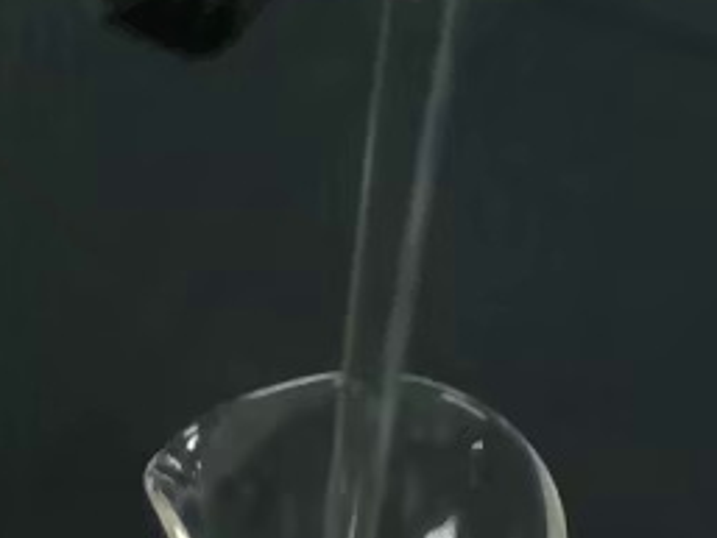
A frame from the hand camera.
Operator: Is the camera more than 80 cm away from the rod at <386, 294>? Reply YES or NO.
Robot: NO
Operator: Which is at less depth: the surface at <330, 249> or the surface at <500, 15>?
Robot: the surface at <330, 249>
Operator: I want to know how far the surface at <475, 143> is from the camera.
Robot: 51.6 cm
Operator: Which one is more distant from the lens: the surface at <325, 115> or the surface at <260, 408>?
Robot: the surface at <325, 115>
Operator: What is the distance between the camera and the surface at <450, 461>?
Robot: 31.7 cm
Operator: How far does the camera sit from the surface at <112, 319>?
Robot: 45.4 cm
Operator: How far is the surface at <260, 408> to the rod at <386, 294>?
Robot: 16.2 cm
